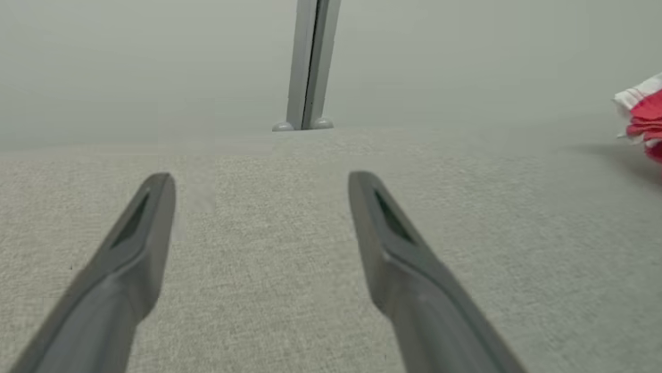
Query: Figure out the depth difference between the point at (50, 137) and the closer point at (475, 266)
[metres]
Result: About 0.297 metres.
Query: I'd like the distance from the camera to the point at (161, 26). [metres]
Result: About 0.529 metres.
Query: Does the gap between the lens and the point at (166, 9) exceed 0.4 metres?
Result: Yes.
Query: Range to the point at (606, 176), in metres?
Result: About 0.365 metres.
Query: What depth would a depth sensor at the camera report for the point at (165, 196), in metres?
Result: About 0.092 metres.
Query: How far would I have to move to get from the point at (50, 137) to the point at (166, 9) in a straight line, in metres?
Result: About 0.232 metres.
Query: 0.4 metres — is the point at (489, 15) closer than that to the camera?
Result: No.
